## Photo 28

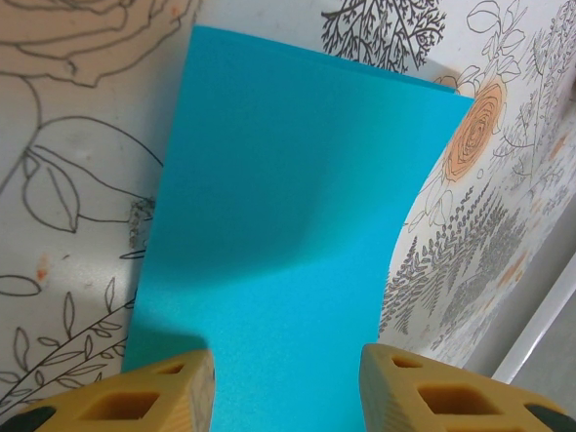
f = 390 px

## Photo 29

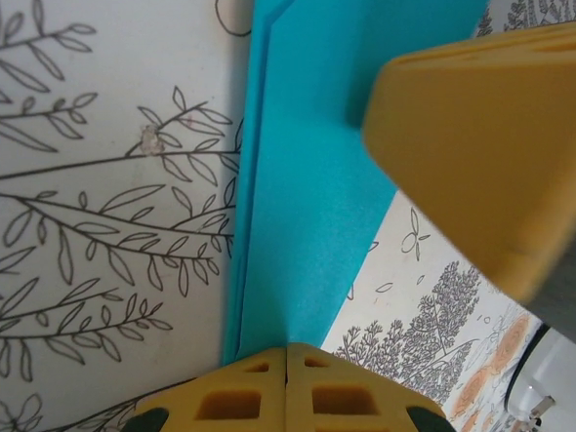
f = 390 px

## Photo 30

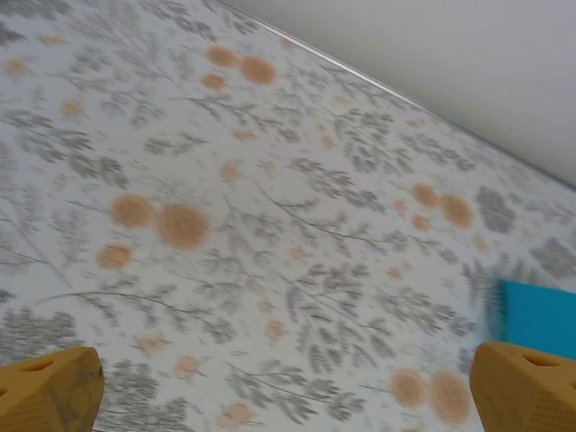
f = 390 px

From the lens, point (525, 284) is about 14.9 inches away.
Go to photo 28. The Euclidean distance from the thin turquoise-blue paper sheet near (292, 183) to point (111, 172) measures 1.5 inches.
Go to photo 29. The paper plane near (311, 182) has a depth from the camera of 3.1 inches.
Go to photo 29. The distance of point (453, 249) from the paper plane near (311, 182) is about 3.1 inches.
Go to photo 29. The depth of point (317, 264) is 3.5 inches.
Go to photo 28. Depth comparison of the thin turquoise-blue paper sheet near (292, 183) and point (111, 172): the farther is the thin turquoise-blue paper sheet near (292, 183).
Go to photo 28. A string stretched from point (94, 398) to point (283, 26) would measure 2.8 inches.
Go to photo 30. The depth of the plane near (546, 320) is 13.6 inches.
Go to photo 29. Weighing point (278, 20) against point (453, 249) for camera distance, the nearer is point (278, 20).
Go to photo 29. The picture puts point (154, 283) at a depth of 2.6 inches.
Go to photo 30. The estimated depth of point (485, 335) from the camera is 14.2 inches.
